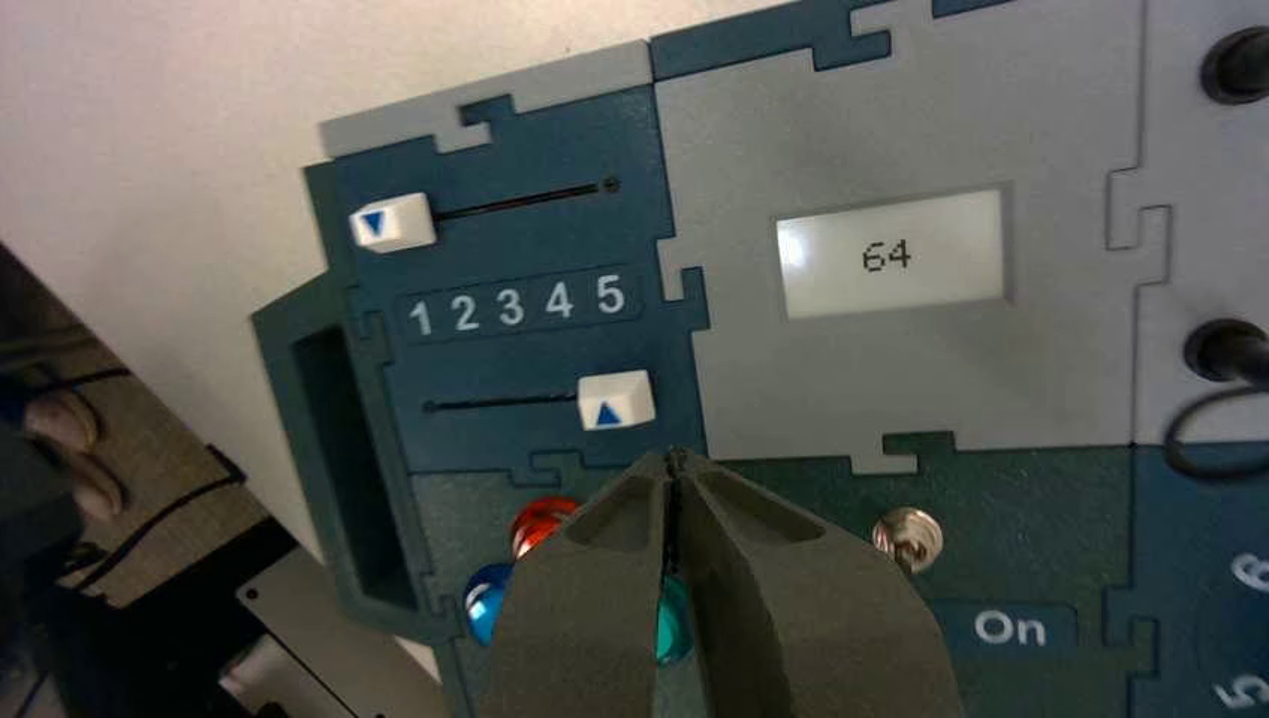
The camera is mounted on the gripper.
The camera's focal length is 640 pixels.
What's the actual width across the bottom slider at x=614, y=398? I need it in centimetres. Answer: 1.9 cm
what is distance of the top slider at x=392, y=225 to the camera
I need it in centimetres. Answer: 16.6 cm
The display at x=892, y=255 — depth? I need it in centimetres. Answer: 15.0 cm
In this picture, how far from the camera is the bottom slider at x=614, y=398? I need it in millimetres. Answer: 163 mm
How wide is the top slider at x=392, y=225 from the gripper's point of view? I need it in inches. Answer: 0.5 in
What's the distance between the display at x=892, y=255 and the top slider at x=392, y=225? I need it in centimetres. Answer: 12.6 cm
